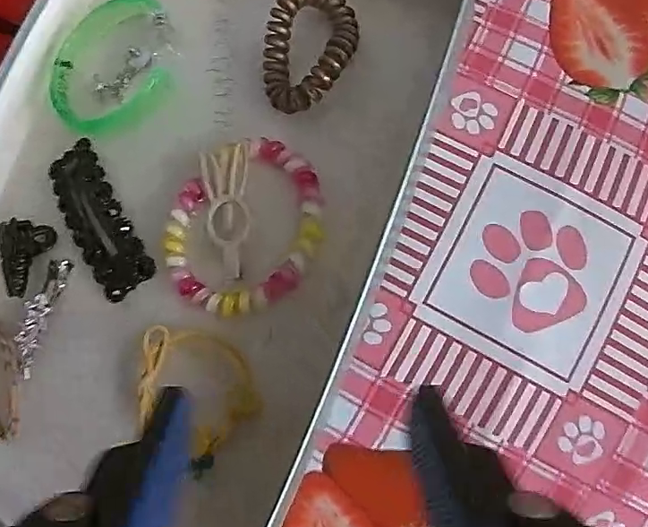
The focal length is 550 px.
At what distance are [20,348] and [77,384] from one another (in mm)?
36

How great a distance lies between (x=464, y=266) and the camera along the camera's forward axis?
0.675ft

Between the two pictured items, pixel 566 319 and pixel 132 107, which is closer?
pixel 566 319

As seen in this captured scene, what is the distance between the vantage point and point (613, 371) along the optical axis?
18.7cm

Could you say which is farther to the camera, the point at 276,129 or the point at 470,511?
the point at 276,129

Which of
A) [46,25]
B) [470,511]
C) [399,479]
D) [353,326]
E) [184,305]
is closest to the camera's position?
[470,511]

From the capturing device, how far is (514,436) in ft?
0.631

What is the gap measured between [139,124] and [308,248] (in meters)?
0.103

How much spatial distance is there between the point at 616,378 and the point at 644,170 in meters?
0.083

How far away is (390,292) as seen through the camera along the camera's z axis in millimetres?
211

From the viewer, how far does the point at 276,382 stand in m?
0.208

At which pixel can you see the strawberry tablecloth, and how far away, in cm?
[626,154], 19.7 cm

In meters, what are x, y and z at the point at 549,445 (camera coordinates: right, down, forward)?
(0.086, 0.069, 0.189)

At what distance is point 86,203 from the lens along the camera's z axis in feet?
0.764

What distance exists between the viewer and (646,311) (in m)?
0.188

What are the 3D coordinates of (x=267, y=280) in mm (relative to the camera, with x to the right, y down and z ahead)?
(-22, 6, 213)

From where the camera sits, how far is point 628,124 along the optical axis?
198mm

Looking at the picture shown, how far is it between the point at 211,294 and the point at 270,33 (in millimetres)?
111
